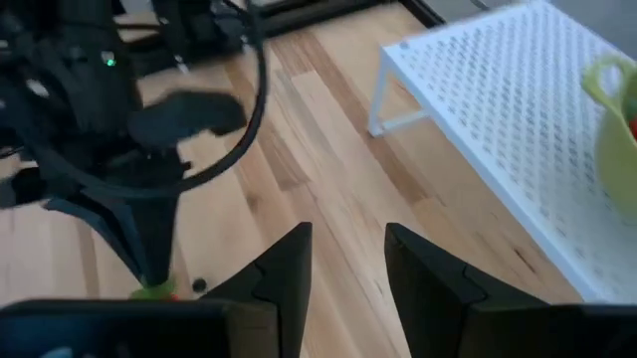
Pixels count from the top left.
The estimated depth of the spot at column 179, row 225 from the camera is 38 cm.
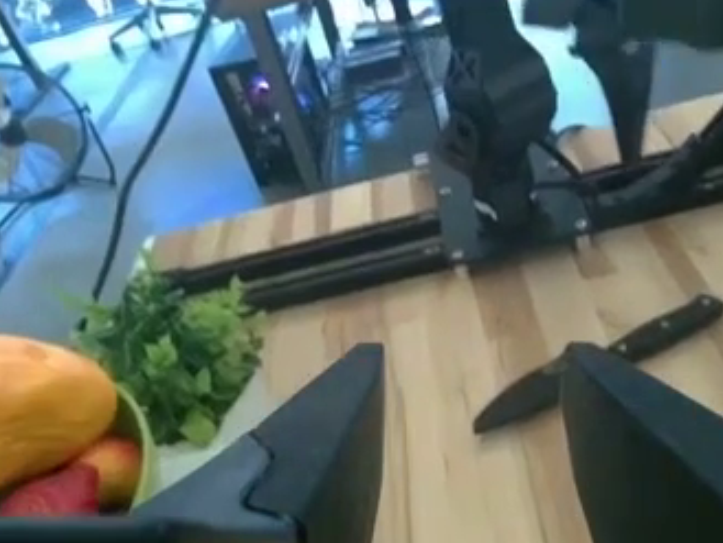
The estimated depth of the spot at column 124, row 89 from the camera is 417 cm.
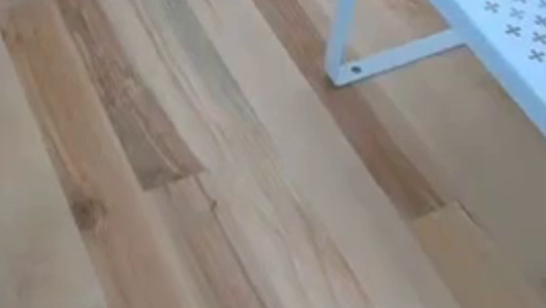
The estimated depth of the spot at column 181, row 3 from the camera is 50 cm.
